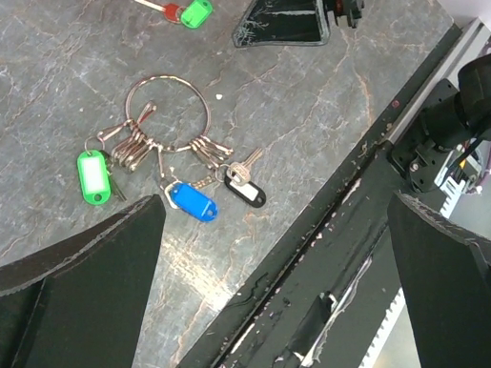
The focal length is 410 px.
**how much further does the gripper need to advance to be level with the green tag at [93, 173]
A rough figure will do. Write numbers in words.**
one hundred thirty millimetres

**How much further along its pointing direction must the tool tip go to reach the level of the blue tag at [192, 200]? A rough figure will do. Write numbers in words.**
one hundred twenty-nine millimetres

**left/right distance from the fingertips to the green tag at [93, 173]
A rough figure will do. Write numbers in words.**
left: one hundred fifty-nine millimetres

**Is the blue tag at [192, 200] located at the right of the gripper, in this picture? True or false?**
false

